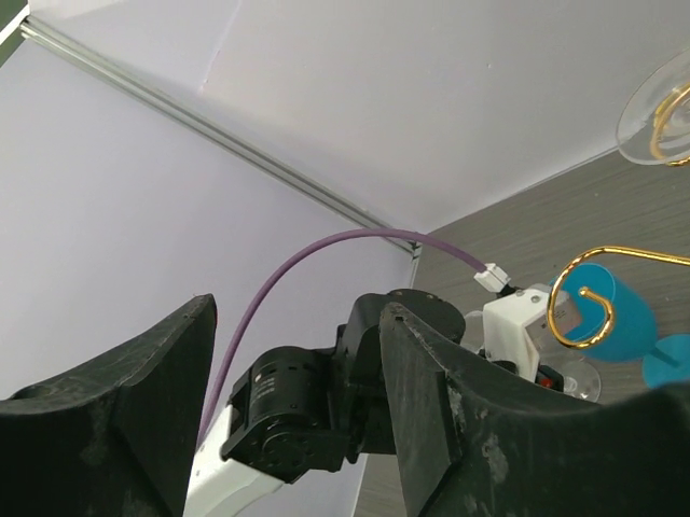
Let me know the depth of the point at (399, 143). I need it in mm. 882 mm
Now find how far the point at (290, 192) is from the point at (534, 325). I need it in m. 0.790 m
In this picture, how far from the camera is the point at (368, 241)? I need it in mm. 1133 mm
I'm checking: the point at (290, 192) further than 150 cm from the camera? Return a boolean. False
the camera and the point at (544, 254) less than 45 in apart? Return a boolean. True
